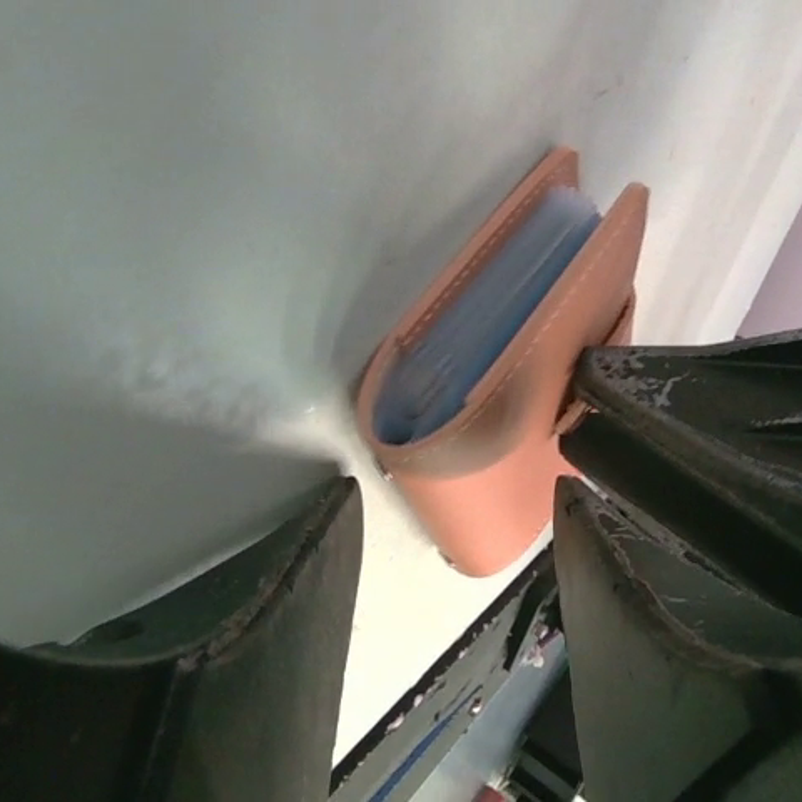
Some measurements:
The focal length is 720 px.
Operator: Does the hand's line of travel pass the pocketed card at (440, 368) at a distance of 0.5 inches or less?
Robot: No
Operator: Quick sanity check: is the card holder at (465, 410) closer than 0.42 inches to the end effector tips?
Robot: No
